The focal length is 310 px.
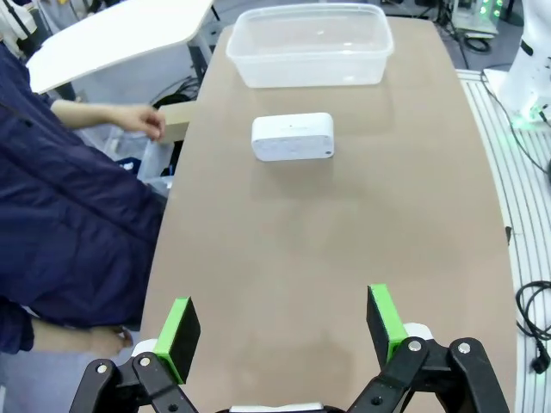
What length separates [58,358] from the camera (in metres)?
1.408

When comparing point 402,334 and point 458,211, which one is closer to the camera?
point 402,334

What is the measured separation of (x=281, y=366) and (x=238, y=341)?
73 millimetres

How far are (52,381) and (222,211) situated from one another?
184.1cm

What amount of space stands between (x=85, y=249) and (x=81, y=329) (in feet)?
0.713

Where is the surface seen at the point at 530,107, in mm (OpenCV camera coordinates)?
(677, -281, 607)

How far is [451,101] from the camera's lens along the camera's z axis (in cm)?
55.5

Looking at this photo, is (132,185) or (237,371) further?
(132,185)

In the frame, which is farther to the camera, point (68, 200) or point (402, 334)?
point (68, 200)

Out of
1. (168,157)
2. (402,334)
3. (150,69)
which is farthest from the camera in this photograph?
(150,69)

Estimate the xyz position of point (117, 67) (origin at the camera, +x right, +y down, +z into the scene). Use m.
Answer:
(-1.505, -1.351, 2.441)

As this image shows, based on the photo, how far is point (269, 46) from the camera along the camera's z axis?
705 millimetres

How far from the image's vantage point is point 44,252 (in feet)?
1.330

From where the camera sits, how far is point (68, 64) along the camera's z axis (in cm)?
94.0

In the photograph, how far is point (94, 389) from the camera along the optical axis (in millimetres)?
73

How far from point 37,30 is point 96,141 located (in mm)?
990

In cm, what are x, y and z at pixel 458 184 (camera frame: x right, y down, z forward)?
(31.1, -4.7, 47.8)

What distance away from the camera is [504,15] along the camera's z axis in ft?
6.397

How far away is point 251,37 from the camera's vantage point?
2.189ft

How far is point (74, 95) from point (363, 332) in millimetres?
2967

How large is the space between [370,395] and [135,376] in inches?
2.92

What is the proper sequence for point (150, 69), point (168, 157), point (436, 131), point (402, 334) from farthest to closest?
point (150, 69)
point (168, 157)
point (436, 131)
point (402, 334)

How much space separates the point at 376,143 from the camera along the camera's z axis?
21.17 inches
